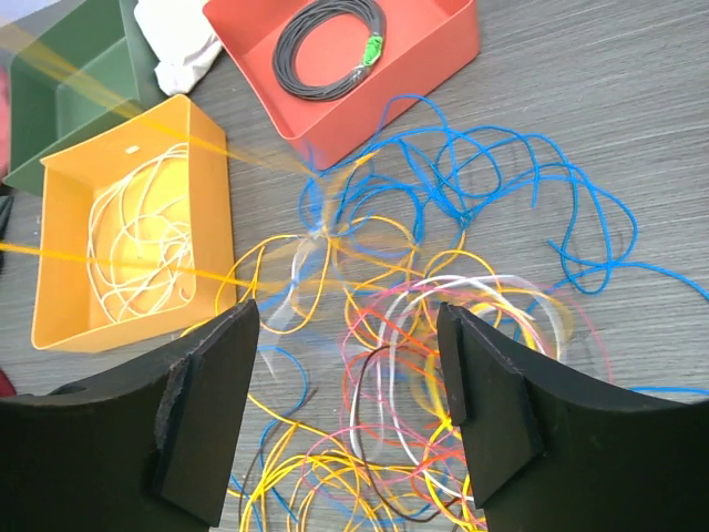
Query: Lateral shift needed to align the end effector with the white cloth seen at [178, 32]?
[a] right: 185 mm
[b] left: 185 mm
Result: b
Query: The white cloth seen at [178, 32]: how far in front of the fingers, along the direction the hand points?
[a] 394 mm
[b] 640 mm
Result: a
